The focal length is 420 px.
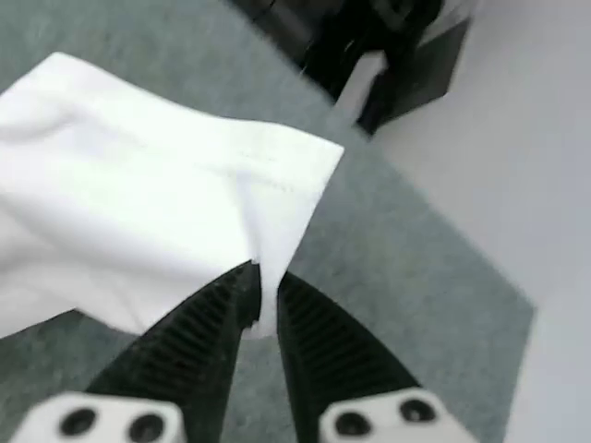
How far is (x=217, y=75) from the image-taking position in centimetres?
36.6

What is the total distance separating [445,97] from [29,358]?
0.859 metres

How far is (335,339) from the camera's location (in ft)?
0.327

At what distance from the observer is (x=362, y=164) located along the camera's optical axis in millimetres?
436

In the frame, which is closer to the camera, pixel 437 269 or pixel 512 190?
pixel 437 269

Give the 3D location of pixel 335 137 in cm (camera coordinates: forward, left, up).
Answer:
(42.2, -4.6, 8.0)

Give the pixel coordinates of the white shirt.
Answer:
(148,194)

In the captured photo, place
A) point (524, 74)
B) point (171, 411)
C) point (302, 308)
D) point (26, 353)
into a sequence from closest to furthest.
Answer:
point (171, 411)
point (302, 308)
point (26, 353)
point (524, 74)

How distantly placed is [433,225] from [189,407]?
1.422 feet

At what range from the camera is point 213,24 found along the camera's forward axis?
0.372m

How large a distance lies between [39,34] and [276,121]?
19.4 centimetres

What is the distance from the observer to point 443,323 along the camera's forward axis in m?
0.454

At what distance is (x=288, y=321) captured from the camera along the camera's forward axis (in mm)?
108

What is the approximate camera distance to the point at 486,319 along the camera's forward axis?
0.484m

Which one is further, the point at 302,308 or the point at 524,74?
the point at 524,74

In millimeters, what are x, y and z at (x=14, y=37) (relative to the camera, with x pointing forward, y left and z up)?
(296, 195, 127)

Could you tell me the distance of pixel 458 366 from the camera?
45.3 cm

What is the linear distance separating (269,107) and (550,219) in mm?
431
